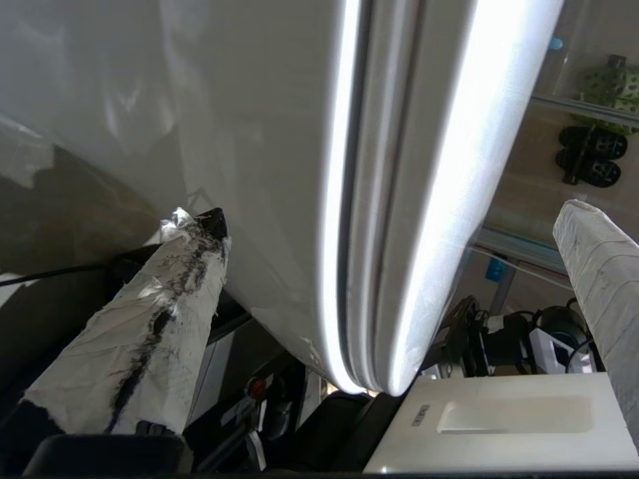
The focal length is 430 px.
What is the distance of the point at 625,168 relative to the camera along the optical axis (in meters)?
1.233

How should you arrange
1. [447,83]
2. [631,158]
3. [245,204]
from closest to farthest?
[447,83] < [245,204] < [631,158]

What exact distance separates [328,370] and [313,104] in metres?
0.167

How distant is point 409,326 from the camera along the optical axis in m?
0.225

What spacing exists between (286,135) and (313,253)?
5.7 centimetres

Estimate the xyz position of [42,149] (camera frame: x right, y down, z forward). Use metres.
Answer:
(-0.288, -0.094, 0.473)

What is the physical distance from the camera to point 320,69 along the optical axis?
153 mm

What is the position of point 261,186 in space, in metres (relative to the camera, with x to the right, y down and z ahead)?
(-0.026, -0.025, 0.204)

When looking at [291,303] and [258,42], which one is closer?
[258,42]

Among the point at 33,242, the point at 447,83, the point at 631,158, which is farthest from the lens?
the point at 631,158

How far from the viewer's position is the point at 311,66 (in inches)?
6.12

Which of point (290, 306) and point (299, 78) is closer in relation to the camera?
point (299, 78)

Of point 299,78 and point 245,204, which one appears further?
point 245,204

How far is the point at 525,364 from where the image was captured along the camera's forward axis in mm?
655

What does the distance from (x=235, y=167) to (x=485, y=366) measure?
594 millimetres

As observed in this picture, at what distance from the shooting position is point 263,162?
0.640ft

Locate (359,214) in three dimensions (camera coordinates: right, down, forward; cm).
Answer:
(1.7, -1.0, 18.1)

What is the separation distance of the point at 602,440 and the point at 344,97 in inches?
16.11

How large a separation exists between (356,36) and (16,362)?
55.2 centimetres

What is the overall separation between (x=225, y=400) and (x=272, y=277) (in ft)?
1.053

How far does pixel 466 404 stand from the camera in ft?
1.515

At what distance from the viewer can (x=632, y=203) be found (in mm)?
1238

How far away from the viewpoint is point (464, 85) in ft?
0.479
